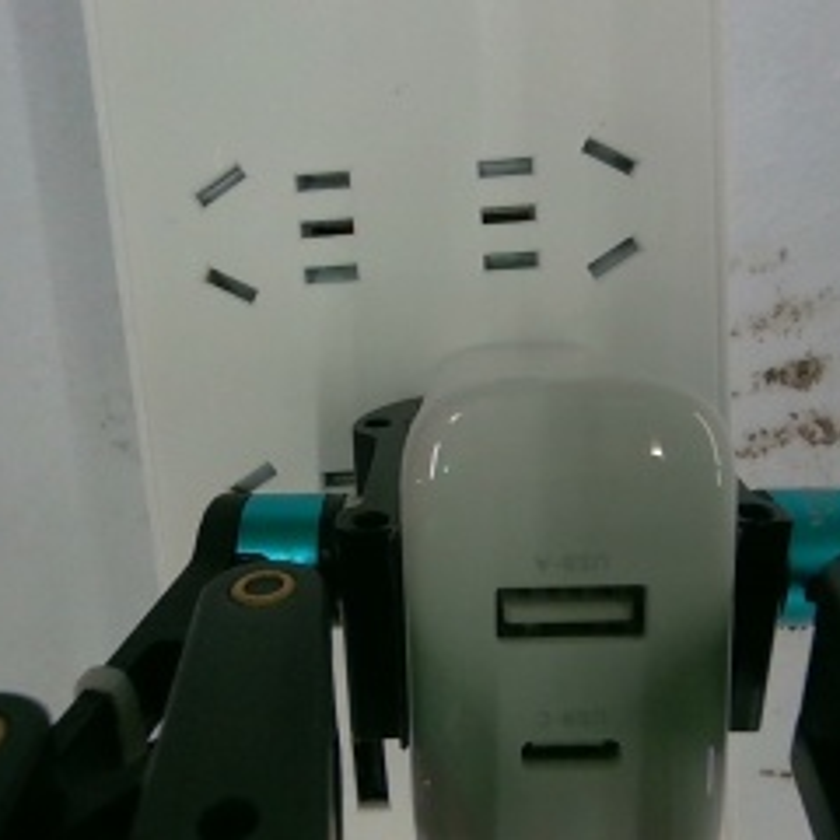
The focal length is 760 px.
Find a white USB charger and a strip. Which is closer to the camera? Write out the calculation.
White USB charger: pixel (568, 579), depth ~ 7.2 cm
Strip: pixel (411, 106), depth ~ 10.3 cm
Comparison: 7.2 < 10.3
Answer: white USB charger
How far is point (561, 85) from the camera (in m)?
0.10
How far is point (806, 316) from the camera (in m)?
0.13
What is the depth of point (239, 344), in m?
0.11
